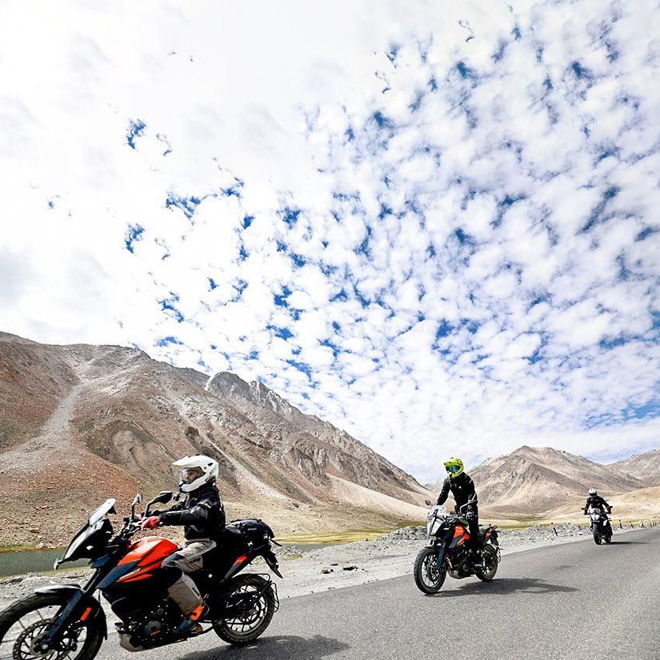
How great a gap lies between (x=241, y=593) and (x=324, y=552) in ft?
59.8

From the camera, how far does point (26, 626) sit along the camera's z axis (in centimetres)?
450

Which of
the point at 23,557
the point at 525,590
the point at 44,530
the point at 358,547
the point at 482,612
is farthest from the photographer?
the point at 44,530

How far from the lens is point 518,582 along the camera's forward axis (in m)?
10.3

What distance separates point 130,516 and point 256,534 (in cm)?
186

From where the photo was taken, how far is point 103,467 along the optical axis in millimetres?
73109

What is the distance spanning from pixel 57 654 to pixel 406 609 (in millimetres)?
5340

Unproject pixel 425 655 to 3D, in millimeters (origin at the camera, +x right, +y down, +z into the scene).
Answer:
(1138, 3895, 5307)

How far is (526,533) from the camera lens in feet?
103

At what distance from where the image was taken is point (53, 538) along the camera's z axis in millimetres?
41543

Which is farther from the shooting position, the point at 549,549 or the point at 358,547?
the point at 358,547

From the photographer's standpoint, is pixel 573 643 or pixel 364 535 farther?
pixel 364 535

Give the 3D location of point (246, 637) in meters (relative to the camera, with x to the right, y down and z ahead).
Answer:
(-1.10, 4.12, 5.96)

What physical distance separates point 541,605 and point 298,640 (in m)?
4.50

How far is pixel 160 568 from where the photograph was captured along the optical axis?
5185 millimetres

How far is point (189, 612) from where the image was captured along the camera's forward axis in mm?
5311

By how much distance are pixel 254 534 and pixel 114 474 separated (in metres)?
77.2

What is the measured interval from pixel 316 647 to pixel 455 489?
19.1ft

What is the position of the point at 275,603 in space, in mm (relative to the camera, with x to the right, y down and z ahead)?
(-763, 3905, 6348)

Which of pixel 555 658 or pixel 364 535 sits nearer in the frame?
pixel 555 658

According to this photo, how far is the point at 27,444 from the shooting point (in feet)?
255

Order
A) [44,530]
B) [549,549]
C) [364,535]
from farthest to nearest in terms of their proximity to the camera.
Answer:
[364,535]
[44,530]
[549,549]

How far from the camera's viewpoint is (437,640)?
5.87 m
